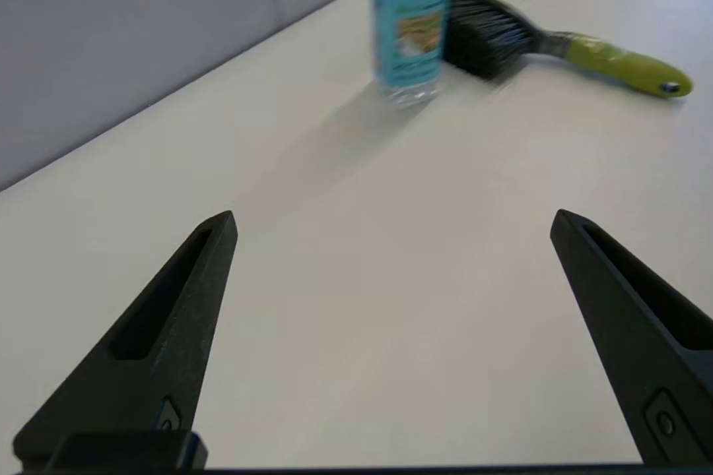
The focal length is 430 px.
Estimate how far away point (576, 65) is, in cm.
43.2
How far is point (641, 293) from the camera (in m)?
0.091
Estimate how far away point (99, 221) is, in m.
0.340
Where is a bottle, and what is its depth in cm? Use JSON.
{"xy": [409, 20], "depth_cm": 33.8}
